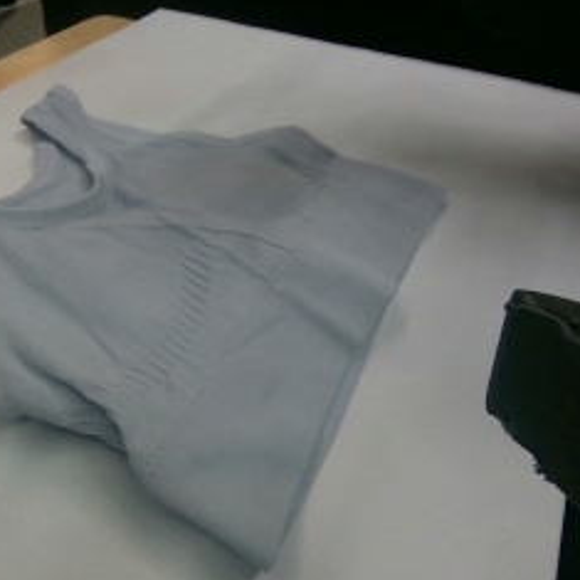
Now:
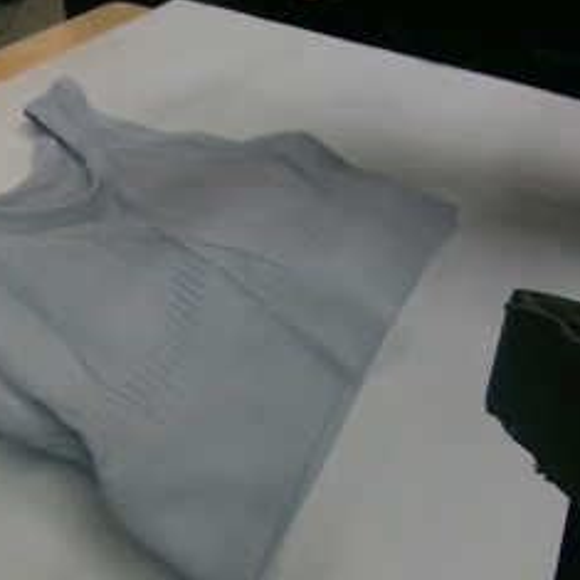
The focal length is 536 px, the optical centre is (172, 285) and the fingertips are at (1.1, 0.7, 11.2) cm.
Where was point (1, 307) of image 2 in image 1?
[18, 296]
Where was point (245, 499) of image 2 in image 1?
[266, 463]
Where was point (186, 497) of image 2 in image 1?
[211, 463]
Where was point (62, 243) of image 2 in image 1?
[73, 235]
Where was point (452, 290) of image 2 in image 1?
[448, 265]
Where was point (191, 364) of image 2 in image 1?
[205, 341]
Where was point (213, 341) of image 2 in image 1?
[224, 320]
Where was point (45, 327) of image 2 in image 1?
[63, 313]
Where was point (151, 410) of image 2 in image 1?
[171, 386]
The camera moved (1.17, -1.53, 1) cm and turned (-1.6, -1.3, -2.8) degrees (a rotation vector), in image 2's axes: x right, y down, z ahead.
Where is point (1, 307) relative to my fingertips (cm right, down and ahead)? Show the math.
Match in image 1: (18, 296)
Lens distortion: small
With the camera's turn undone = (18, 296) rotated by (1.6, 1.3, 2.8) degrees = (31, 274)
Parallax in y = 274 - 307 = -33 px
Pixels from centre = 274 - 285 = -11 px
Depth = (focal length * move down - pixels from centre * move ahead) / parallax = (536 * (-1.53) - (-11) * 1) / (-33) = (-820.08 - (-11)) / (-33) = -809.08 / (-33) = 24.5 cm
Right of the camera = (x - centre x) * depth / focal length = (1 - 172) * 24.5 / 536 = -7.8 cm
Down from the camera = (y - centre y) * depth / focal length = (307 - 285) * 24.5 / 536 = 1.0 cm
From the fingertips = (right, down, depth) - fingertips = (-7.8, 1.0, 24.5) - (1.1, 0.7, 11.2) = (-8.9, 0.3, 13.3) cm
Would closing now pinch that exact spot? no
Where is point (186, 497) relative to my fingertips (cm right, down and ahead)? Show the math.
Match in image 1: (211, 463)
Lens distortion: small
With the camera's turn undone = (211, 463) rotated by (1.6, 1.3, 2.8) degrees = (215, 449)
Parallax in y = 449 - 497 = -48 px
Pixels from centre = 449 - 285 = 164 px
Depth = (focal length * move down - pixels from centre * move ahead) / parallax = (536 * (-1.53) - 164 * 1) / (-48) = (-820.08 - 164) / (-48) = -984.08 / (-48) = 20.5 cm
Right of the camera = (x - centre x) * depth / focal length = (186 - 172) * 20.5 / 536 = 0.5 cm
Down from the camera = (y - centre y) * depth / focal length = (497 - 285) * 20.5 / 536 = 8.1 cm
From the fingertips = (right, down, depth) - fingertips = (0.5, 8.1, 20.5) - (1.1, 0.7, 11.2) = (-0.6, 7.4, 9.3) cm
Would closing now pinch that exact spot? no
